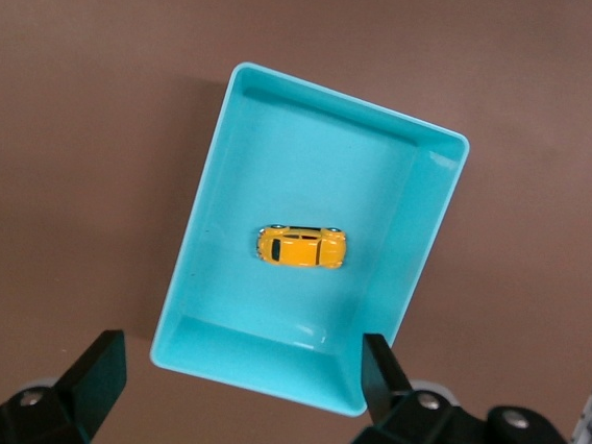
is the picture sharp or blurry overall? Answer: fairly sharp, slightly soft
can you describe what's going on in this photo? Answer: a small yellow toy car sits inside a light blue rectangular tray on a plain brown surface. the tray is tilted a bit in the view, and two black gripper fingers poke in from the bottom edge.
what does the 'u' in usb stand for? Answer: universal
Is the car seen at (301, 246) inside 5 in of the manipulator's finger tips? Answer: No
